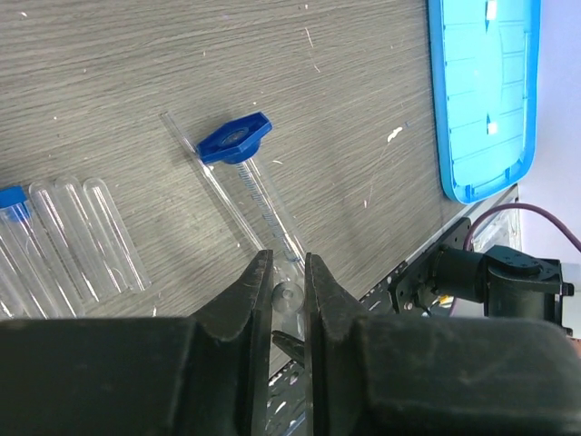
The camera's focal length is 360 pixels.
Operator: Which sits closer to the camera, the point at (320, 57) or the point at (93, 173), in this frame?
Robot: the point at (93, 173)
Operator: What is the depth value of the point at (544, 244)?
Robot: 671 mm
Operator: Tell me the distance from the viewpoint to the point at (166, 215).
Robot: 244 mm
Operator: Tell me if the point at (103, 228) is farther away than the point at (226, 48).
Robot: no
